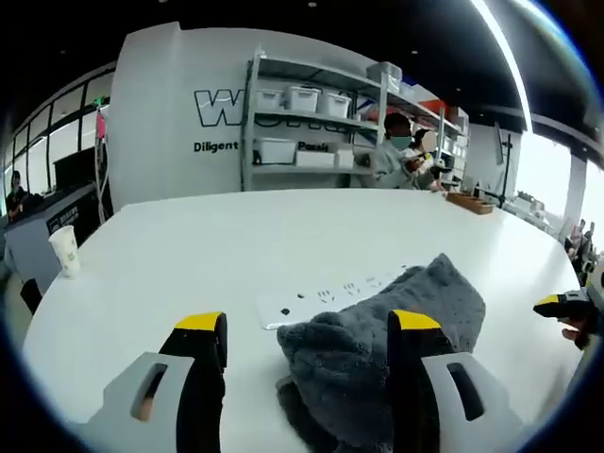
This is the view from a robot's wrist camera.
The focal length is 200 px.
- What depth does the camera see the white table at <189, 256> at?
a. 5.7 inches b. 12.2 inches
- b
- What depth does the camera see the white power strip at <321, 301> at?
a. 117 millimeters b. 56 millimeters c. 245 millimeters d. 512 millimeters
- c
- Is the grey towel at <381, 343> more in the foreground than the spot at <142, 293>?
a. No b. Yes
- b
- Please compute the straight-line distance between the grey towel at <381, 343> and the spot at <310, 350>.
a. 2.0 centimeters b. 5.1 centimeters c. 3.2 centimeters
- b
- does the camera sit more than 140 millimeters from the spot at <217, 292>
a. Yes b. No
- a
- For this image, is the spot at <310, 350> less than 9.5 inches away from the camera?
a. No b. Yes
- b
